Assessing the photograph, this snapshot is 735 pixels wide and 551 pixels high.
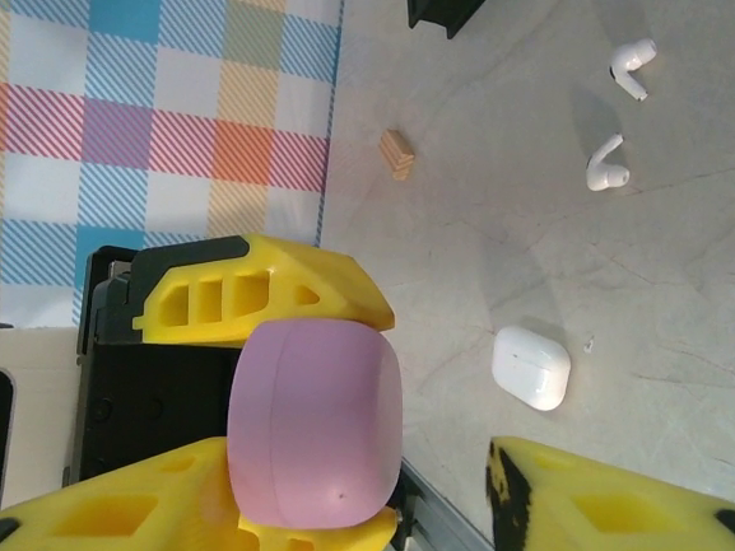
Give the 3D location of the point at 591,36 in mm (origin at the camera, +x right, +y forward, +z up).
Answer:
(139, 310, 148)

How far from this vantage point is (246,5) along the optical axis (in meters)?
0.735

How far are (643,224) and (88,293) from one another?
0.265 meters

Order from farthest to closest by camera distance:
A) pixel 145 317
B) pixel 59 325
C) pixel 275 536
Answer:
1. pixel 59 325
2. pixel 145 317
3. pixel 275 536

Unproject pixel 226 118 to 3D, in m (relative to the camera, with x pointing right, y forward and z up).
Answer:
(-0.212, 0.743, 0.235)

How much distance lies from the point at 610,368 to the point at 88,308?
0.263 meters

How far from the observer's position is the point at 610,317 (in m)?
0.285

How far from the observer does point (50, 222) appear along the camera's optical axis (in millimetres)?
667

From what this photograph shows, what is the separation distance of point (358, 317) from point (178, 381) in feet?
0.247

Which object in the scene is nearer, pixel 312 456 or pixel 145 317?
pixel 312 456

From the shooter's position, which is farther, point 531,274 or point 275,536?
point 531,274

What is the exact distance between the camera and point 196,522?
7.0 cm

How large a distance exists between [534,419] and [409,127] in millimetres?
318

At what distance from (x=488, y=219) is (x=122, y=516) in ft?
1.163

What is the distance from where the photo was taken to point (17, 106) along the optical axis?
0.636 m

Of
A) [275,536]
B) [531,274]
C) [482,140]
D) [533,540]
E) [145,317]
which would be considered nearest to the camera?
[533,540]

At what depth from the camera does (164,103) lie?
70.7 centimetres

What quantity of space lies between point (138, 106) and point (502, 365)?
623 mm

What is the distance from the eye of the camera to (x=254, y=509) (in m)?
0.086

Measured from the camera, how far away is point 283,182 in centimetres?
79.1

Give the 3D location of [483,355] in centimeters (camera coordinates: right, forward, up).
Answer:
(8.9, 38.9, -6.2)

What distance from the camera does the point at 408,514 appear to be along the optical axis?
0.465 metres

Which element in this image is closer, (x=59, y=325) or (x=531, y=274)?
(x=531, y=274)
